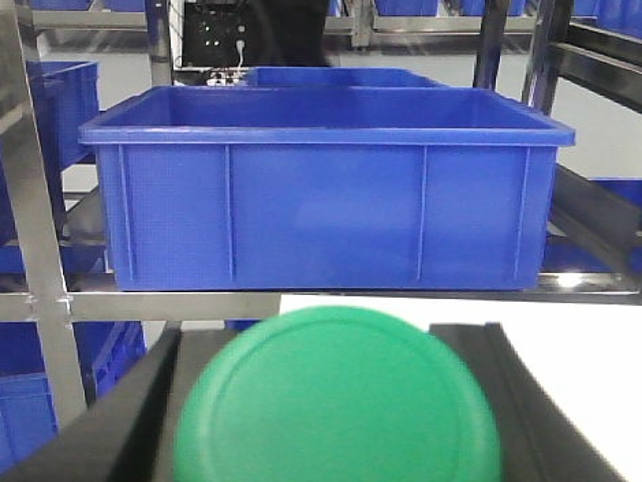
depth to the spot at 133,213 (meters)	0.639
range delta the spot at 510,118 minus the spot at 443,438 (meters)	0.712
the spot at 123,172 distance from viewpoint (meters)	0.622
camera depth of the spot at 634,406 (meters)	0.495
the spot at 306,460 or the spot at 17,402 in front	spot at 306,460
